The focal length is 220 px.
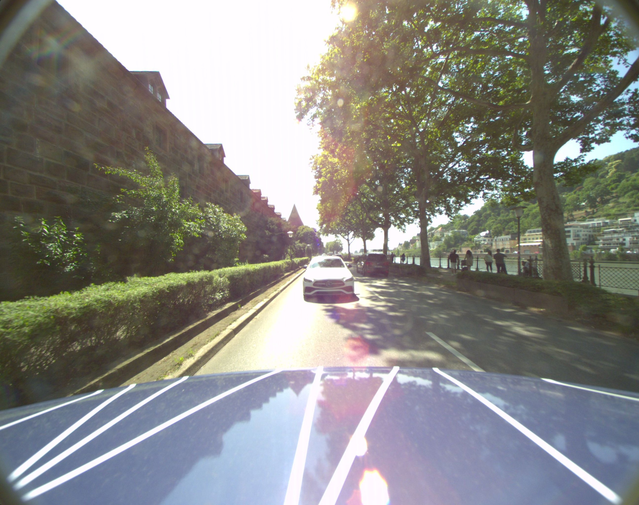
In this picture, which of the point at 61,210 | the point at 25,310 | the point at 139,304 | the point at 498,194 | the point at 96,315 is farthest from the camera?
the point at 498,194

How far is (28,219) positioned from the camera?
241 inches

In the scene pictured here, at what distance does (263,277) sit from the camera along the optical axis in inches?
371

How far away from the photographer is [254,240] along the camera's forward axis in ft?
88.5

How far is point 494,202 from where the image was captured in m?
20.0

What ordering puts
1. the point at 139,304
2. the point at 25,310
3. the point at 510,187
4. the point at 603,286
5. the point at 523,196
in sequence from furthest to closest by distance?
the point at 523,196 > the point at 510,187 > the point at 603,286 > the point at 25,310 > the point at 139,304

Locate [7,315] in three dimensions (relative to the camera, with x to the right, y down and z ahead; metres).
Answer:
(-6.67, 1.29, 4.78)

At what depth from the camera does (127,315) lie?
9.21ft

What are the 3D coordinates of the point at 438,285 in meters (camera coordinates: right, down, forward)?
(6.11, 1.58, 11.66)

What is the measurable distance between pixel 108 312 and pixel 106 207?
21.6 ft

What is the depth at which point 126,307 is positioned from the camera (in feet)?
9.37

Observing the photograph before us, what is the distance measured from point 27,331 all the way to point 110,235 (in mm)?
8500

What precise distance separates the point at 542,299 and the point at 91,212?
1320 centimetres

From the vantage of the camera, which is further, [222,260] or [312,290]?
[222,260]

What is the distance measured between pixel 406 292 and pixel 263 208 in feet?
85.9

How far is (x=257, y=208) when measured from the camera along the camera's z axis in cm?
2861

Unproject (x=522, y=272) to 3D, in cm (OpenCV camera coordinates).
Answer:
(1198, 105, 1334)

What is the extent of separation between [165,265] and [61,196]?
3.60 m

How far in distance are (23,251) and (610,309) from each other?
13.0 m

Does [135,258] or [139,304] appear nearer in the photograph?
[139,304]

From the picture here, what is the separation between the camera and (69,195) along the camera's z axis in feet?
20.7

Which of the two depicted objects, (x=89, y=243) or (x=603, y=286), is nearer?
(x=89, y=243)

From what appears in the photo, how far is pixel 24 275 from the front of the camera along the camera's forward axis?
200 inches
